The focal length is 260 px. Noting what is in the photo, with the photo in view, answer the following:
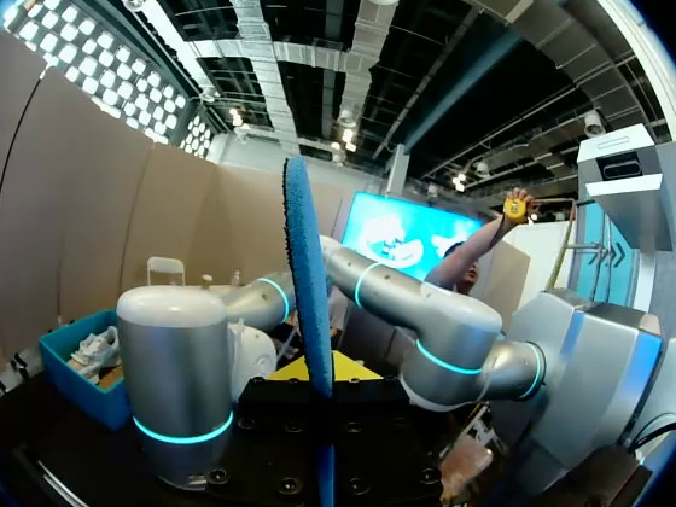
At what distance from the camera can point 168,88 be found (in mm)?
4347

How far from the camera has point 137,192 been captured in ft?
5.862

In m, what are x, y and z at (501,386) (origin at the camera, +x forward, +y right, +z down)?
(0.333, 0.288, 0.230)

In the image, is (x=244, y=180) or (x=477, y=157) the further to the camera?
(x=477, y=157)

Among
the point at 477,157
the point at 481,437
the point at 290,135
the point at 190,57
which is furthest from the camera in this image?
the point at 290,135

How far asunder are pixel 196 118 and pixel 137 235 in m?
6.010

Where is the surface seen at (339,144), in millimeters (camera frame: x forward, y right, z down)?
(7129, 77, -3251)

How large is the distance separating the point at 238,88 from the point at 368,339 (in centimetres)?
658.3

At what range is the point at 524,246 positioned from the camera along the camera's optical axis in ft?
8.365

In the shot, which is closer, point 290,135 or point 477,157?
point 477,157

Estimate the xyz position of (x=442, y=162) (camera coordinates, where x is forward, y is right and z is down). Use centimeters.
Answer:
(619.0, 283.7, -245.0)

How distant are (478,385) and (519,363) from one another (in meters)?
0.109

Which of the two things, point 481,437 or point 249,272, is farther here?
point 249,272

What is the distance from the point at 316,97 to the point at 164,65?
400.2 centimetres

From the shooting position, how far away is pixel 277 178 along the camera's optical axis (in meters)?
2.439

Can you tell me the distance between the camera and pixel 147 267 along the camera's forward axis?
197.5 cm

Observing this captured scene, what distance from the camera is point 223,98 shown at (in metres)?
5.488

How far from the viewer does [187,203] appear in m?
2.334

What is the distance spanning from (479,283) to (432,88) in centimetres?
403.9

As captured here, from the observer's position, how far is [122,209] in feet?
5.474

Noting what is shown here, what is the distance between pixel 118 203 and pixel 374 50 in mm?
3993

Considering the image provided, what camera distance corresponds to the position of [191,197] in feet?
7.727

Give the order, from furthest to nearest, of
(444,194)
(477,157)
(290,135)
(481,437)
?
(444,194) → (290,135) → (477,157) → (481,437)
